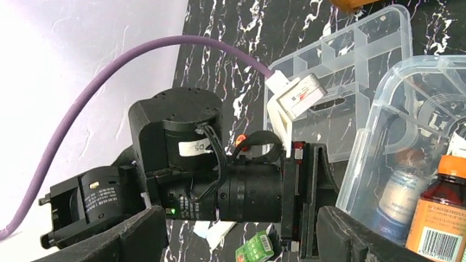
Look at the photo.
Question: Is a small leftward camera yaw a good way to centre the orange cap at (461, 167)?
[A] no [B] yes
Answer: [A]

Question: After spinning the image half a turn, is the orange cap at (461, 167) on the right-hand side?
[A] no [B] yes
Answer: [A]

